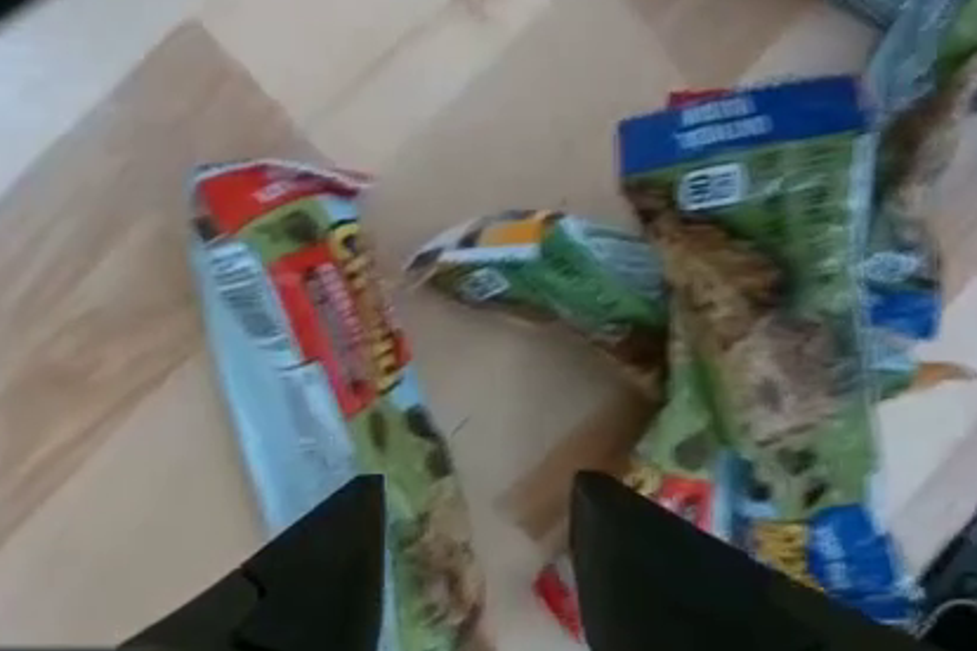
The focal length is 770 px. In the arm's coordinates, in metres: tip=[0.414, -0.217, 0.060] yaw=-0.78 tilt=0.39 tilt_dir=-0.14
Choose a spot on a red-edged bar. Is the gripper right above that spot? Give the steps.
Red-edged bar: at (326, 418)
Going straight down, the gripper lands at: (400, 453)
Error right in the image ≈ -0.014 m
Error up in the image ≈ 0.009 m
Image right, in the arm's axes = (cos(yaw), sin(yaw)) = (cos(-0.78), sin(-0.78)) = (0.711, -0.703)
Image up, in the arm's axes = (-sin(yaw), cos(yaw)) = (0.703, 0.711)
Move = error right × image right + error up × image up = -0.014 × (0.711, -0.703) + 0.009 × (0.703, 0.711) = (-0.004, 0.016) m
New position = tip + move = (0.414, -0.217) + (-0.004, 0.016) = (0.410, -0.201) m
Length of the move = √((-0.004)² + 0.016²) = 0.016 m
Lined up (within 0.02 m)? 0.016 < 0.02, so yes
